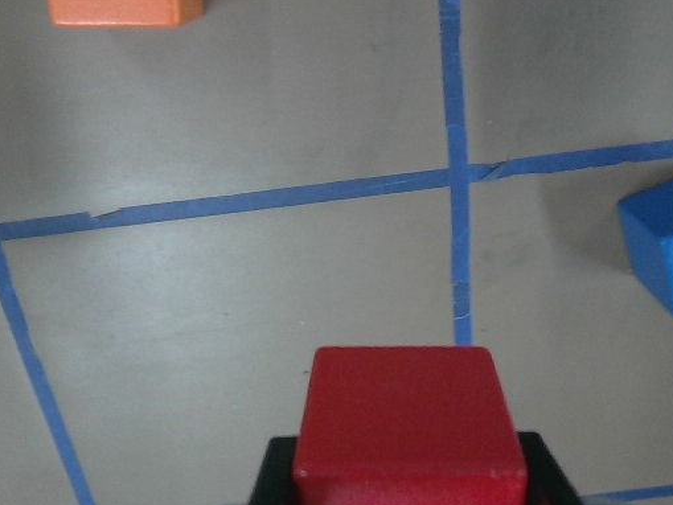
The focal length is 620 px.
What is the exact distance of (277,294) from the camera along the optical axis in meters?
0.340

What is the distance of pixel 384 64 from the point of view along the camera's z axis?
290mm

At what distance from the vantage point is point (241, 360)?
1.173 ft

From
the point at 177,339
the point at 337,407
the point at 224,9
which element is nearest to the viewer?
the point at 337,407

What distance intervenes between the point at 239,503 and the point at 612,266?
274 mm

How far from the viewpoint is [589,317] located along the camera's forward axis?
0.350m

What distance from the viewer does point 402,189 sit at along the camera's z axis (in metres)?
0.316

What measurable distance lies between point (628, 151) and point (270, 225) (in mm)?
188

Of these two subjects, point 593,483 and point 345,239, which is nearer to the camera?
point 345,239

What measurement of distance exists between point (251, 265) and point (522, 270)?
14.8cm

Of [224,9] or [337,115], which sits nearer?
[224,9]

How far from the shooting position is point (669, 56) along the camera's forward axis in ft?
0.951

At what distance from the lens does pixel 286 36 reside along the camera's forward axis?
0.933ft

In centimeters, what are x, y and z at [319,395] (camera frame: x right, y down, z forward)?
(-0.4, 3.5, 14.9)

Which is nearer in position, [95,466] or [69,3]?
[69,3]

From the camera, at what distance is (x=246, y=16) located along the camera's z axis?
0.281 meters

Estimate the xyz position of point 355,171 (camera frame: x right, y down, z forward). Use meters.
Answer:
(0.009, -0.041, 0.312)

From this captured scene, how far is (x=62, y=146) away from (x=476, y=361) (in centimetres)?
23.7

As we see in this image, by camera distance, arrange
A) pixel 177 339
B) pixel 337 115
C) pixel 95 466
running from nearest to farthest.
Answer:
1. pixel 337 115
2. pixel 177 339
3. pixel 95 466

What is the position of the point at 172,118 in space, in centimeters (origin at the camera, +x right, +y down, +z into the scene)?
(-7.9, -6.5, 30.0)

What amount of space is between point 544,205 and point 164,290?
20.8cm

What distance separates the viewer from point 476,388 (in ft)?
0.490

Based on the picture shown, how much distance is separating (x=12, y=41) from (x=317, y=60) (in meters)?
0.139
